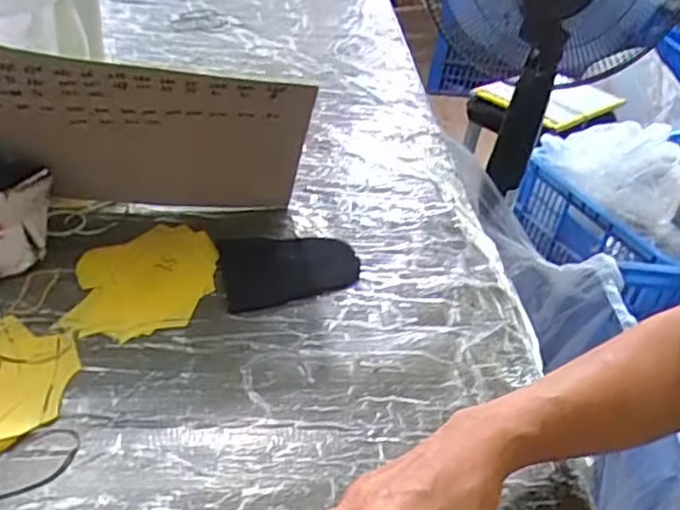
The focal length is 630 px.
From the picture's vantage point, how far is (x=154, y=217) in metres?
0.611

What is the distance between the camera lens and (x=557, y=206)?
1183 millimetres

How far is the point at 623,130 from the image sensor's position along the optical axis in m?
1.135

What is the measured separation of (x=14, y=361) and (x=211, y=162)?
24.3cm

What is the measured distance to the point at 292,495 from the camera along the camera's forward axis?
0.392 meters

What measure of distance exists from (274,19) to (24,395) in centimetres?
84.5

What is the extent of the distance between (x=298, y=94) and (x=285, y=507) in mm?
296

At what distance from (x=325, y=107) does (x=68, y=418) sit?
0.555 m

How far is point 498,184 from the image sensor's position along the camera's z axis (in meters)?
0.992

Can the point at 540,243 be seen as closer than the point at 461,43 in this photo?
Yes

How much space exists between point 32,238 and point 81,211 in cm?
8.0

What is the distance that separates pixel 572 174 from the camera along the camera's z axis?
1.174 m

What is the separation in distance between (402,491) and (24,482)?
232 millimetres

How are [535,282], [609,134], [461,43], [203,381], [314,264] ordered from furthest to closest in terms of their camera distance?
[461,43]
[609,134]
[535,282]
[314,264]
[203,381]

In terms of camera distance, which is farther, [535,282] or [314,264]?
[535,282]

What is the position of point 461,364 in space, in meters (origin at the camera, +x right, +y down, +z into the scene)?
(0.096, 0.086, 0.491)

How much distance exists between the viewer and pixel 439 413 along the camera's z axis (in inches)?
17.74

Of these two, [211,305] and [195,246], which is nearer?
[211,305]

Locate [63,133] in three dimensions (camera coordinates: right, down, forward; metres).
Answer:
(-0.229, -0.100, 0.527)

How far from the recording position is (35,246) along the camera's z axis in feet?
1.765

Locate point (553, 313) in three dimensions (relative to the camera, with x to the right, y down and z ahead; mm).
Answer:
(340, 93, 985)

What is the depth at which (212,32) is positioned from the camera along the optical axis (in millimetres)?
1036

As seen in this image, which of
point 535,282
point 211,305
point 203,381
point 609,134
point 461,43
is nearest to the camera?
point 203,381
